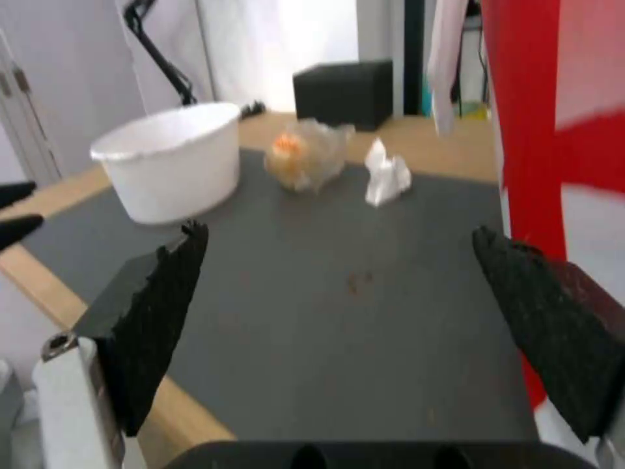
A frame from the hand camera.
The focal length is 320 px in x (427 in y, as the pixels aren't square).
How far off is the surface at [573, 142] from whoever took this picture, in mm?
The surface at [573, 142] sits about 129 millimeters away.
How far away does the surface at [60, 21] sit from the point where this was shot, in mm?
973 millimeters.
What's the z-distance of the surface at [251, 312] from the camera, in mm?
That's 318 millimeters.
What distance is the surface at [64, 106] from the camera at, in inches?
That's 38.6 inches.
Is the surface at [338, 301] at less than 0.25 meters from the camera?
no
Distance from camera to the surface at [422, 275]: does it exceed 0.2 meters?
yes
